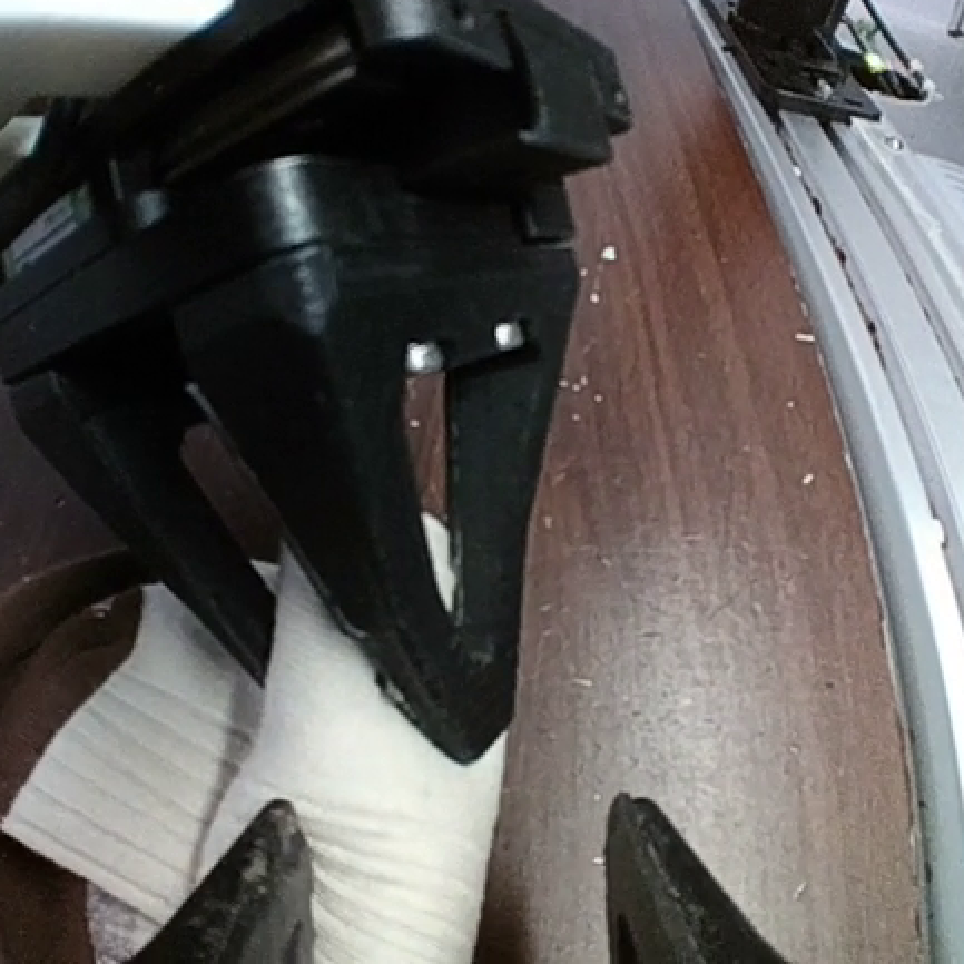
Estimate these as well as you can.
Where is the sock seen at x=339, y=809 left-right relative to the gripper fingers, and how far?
0.6 inches left

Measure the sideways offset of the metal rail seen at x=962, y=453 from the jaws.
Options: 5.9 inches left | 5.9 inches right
5.9 inches right

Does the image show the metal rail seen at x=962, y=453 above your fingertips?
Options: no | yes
yes

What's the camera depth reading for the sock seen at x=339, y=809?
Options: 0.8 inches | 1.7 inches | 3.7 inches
3.7 inches

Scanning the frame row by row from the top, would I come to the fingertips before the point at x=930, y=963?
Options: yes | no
yes

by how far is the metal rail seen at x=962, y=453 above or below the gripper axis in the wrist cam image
0.3 inches up

